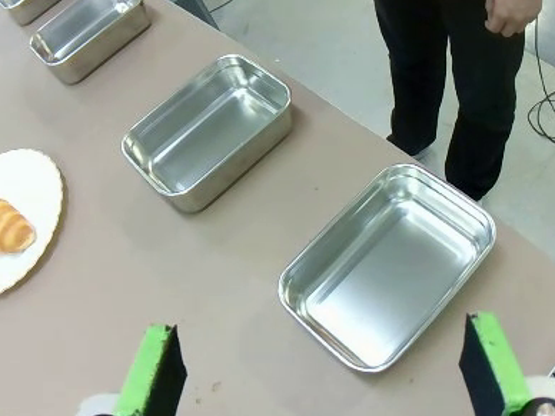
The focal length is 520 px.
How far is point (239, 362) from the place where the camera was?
18.86 inches

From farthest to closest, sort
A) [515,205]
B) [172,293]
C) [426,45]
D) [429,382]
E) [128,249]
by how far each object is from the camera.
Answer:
[515,205]
[426,45]
[128,249]
[172,293]
[429,382]

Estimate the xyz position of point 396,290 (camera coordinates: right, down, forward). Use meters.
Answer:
(0.114, 0.080, 0.482)

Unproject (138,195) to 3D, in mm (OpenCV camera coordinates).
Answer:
(-167, -15, 604)

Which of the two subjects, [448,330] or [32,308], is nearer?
[448,330]

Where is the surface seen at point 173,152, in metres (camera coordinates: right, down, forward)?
(-0.128, -0.068, 0.623)

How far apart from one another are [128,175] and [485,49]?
698 mm

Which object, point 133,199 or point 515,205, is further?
point 515,205

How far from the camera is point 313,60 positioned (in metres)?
1.864

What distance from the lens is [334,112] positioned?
598 mm

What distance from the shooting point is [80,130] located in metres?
0.680

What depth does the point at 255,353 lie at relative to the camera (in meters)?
0.481

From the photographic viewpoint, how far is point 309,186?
0.558 meters

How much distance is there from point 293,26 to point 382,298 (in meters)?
1.704

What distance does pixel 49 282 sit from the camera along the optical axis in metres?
0.569

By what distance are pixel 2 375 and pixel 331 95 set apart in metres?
1.469

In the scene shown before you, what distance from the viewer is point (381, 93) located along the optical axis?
1.723 m

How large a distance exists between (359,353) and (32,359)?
14.26 inches

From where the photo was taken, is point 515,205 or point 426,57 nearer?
point 426,57

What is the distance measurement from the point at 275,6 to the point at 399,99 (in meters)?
0.967

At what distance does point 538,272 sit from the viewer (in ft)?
1.487

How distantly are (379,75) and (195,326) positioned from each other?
145.9 cm

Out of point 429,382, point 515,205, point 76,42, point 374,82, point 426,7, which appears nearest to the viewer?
point 429,382
